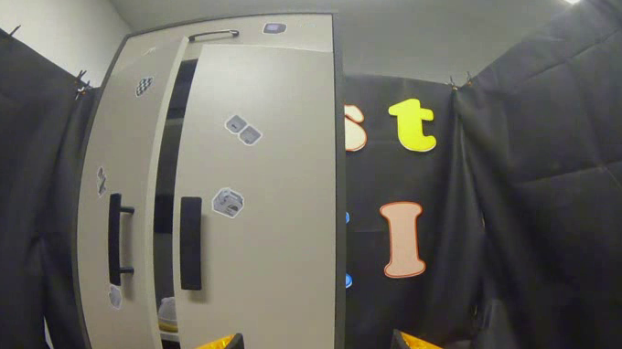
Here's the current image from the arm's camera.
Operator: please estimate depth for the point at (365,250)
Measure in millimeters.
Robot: The point at (365,250) sits about 1011 mm away.
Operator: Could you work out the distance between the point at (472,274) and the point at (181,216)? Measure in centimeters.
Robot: About 106.9 cm apart.
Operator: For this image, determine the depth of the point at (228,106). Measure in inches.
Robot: 16.3 in.
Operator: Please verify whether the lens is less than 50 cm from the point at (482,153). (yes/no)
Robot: No.
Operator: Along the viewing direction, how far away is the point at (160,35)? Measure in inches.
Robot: The camera is 23.8 in from the point at (160,35).
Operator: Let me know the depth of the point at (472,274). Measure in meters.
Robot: Around 0.955 m.
